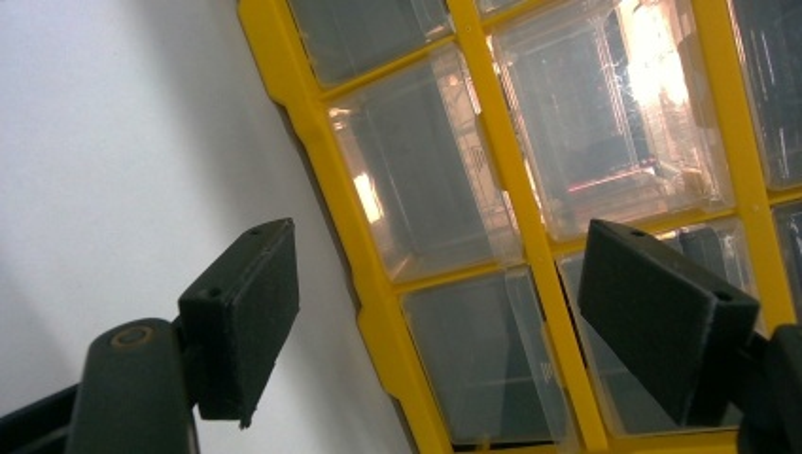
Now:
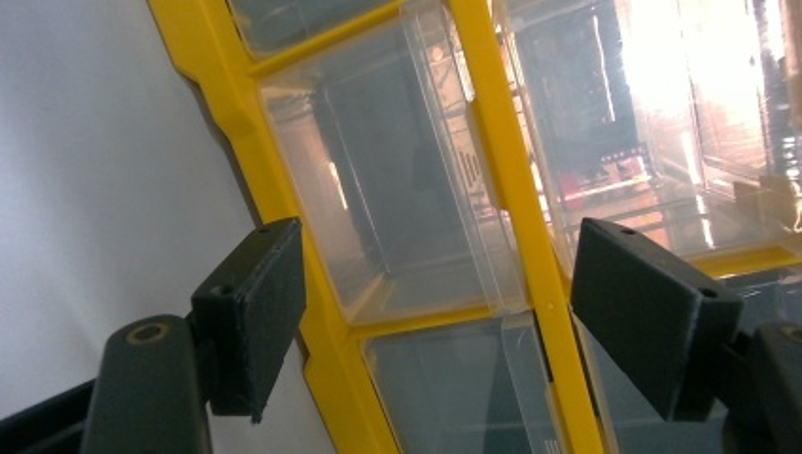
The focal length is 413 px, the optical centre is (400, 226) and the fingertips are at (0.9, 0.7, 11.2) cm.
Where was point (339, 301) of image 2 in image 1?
[384, 266]
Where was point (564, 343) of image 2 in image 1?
[552, 288]
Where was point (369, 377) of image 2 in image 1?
[406, 325]
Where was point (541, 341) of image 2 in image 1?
[535, 287]
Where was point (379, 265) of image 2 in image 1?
[409, 246]
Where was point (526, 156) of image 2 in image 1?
[520, 154]
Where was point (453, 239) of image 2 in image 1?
[469, 222]
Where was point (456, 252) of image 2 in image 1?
[472, 233]
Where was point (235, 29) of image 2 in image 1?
[310, 69]
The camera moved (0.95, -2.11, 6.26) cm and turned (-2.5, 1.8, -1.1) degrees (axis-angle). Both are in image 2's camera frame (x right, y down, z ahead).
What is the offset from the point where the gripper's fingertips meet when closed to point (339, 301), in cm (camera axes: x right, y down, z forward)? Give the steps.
In image 1: (384, 266)
Lens distortion: small
Corrected for the turn = (384, 266) rotated by (2.5, -1.8, 1.1) degrees = (370, 247)
Parallax in y = 247 - 301 = -54 px
Pixels from centre = 247 - 226 = 21 px
Depth = (focal length * move down - pixels from centre * move ahead) / parallax = (413 * (-2.11) - 21 * 6.26) / (-54) = (-871.43 - 131.46) / (-54) = -1002.89 / (-54) = 18.6 cm
Right of the camera = (x - centre x) * depth / focal length = (339 - 400) * 18.6 / 413 = -2.7 cm
Down from the camera = (y - centre y) * depth / focal length = (301 - 226) * 18.6 / 413 = 3.4 cm
From the fingertips = (right, down, depth) - fingertips = (-2.7, 3.4, 18.6) - (0.9, 0.7, 11.2) = (-3.6, 2.7, 7.4) cm
Between the fingers? no
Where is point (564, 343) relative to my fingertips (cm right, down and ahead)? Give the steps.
In image 1: (552, 288)
Lens distortion: small
Corrected for the turn = (552, 288) rotated by (2.5, -1.8, 1.1) degrees = (536, 272)
Parallax in y = 272 - 343 = -71 px
Pixels from centre = 272 - 226 = 46 px
Depth = (focal length * move down - pixels from centre * move ahead) / parallax = (413 * (-2.11) - 46 * 6.26) / (-71) = (-871.43 - 287.96) / (-71) = -1159.39 / (-71) = 16.3 cm
Right of the camera = (x - centre x) * depth / focal length = (564 - 400) * 16.3 / 413 = 6.5 cm
Down from the camera = (y - centre y) * depth / focal length = (343 - 226) * 16.3 / 413 = 4.6 cm
From the fingertips = (right, down, depth) - fingertips = (6.5, 4.6, 16.3) - (0.9, 0.7, 11.2) = (5.6, 3.9, 5.1) cm
Between the fingers? no
